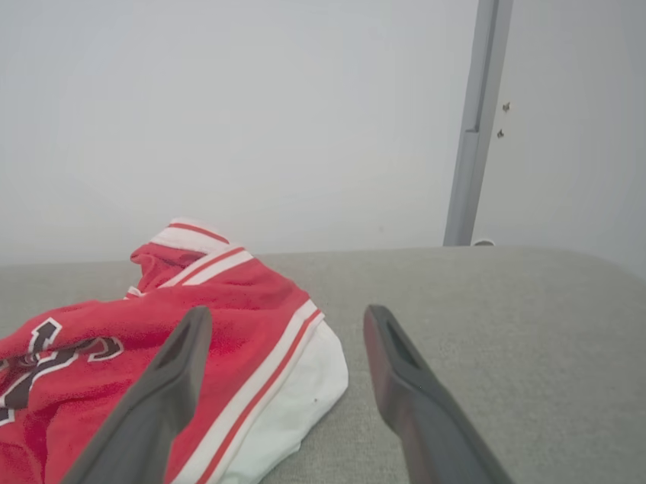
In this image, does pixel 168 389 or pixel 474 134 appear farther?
pixel 474 134

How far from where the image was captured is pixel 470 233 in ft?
2.164

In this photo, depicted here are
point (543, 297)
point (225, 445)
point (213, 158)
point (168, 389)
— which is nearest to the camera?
point (168, 389)

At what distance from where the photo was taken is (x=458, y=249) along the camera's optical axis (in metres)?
0.459

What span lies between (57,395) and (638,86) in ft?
2.488

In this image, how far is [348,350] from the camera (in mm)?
297

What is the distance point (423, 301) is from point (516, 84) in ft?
1.242

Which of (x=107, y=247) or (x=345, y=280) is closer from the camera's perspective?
(x=345, y=280)

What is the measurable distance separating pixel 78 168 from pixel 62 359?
43.9 centimetres

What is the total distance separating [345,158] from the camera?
1.749ft

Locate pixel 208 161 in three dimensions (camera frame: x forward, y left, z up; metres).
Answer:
(0.525, 0.164, 0.115)

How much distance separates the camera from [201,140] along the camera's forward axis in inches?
20.12

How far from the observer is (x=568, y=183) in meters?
0.630

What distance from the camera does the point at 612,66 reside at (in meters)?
0.552

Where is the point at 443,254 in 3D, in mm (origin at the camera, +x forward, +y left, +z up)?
(447, -135, -14)

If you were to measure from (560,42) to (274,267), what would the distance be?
48.8 cm

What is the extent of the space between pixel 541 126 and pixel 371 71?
0.913 feet

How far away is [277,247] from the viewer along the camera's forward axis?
59.0 cm

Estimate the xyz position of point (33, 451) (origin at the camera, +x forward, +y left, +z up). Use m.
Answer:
(0.174, 0.151, -0.110)

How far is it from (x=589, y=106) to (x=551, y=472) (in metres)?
0.543

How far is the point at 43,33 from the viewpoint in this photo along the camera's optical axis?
1.423ft

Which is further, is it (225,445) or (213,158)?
(213,158)

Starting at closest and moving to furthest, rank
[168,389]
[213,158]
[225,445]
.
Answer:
[168,389] → [225,445] → [213,158]
